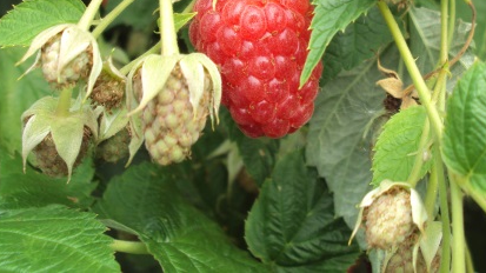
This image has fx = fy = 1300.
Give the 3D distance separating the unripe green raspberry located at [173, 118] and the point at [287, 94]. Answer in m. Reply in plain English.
The estimated distance from the point at [287, 94] to the unripe green raspberry located at [173, 118] is 0.03 m.
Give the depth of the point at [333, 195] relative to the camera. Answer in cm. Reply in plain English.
The z-distance from the camera to the point at [333, 195] is 26 cm.
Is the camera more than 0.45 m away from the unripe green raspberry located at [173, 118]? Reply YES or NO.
NO.
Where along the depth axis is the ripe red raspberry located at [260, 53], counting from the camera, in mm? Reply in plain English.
The z-distance from the camera to the ripe red raspberry located at [260, 53] is 223 mm.
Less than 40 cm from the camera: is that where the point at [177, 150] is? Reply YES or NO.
YES.
